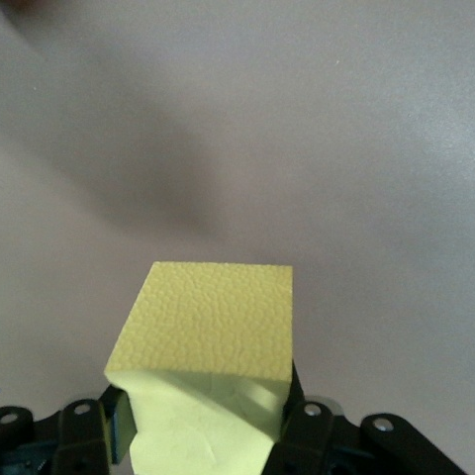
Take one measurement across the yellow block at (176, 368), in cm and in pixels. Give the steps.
True size: about 5.7 cm
Endpoints: (106, 368), (291, 368)
Size in pixels = 291 - 106 = 185 px
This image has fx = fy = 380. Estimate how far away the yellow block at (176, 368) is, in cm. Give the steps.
Depth = focal length * true size / size in pixels = 380 * 5.7 / 185 = 11.7 cm
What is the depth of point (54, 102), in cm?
23.8
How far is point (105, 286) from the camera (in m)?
0.31
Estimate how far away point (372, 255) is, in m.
0.27
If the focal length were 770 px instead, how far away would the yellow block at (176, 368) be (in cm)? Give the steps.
Depth = focal length * true size / size in pixels = 770 * 5.7 / 185 = 23.7 cm
